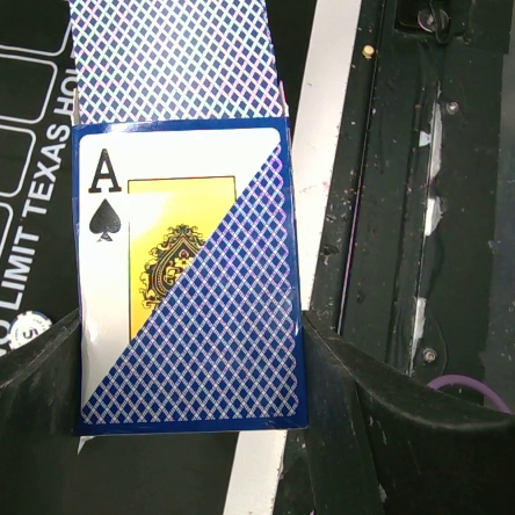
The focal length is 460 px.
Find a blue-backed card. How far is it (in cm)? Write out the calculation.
Position in the image: (172, 51)
Edge pixels: (73, 53), (271, 46)
Size in the image = sqrt((271 - 73)^2 + (53 - 46)^2) = 198 px
True size: about 6.4 cm
Depth = focal length * true size / size in the image = 460 * 6.4 / 198 = 14.9 cm
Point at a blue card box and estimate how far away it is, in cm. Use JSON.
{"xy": [189, 283], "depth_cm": 12.7}
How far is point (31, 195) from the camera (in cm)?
43.2
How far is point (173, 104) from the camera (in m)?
0.139
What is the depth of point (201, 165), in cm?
13.3
